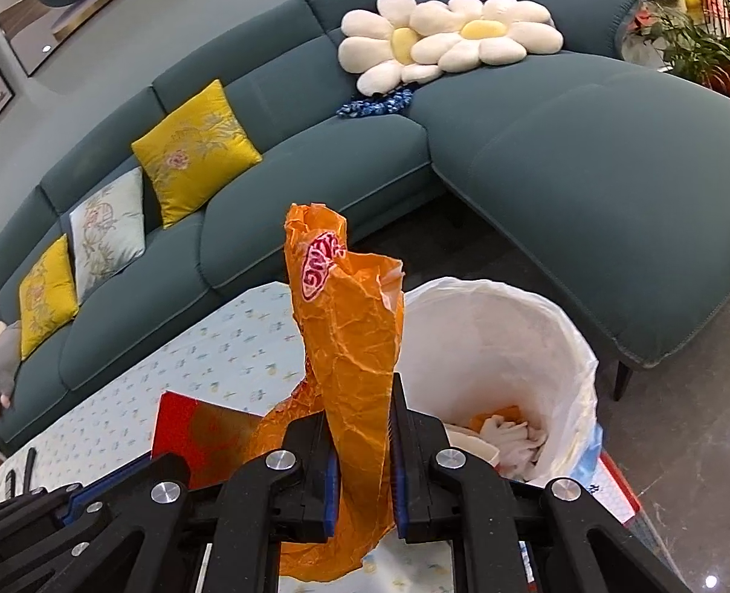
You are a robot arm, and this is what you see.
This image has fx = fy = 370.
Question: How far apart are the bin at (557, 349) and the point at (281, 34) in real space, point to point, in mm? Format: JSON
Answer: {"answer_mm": 1476}

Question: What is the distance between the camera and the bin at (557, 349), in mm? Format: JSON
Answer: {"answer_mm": 332}

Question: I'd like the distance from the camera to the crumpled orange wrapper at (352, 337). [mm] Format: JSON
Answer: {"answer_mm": 80}

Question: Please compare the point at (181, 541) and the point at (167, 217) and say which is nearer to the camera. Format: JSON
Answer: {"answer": "point at (181, 541)"}

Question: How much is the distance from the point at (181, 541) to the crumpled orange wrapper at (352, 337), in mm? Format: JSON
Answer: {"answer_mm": 60}

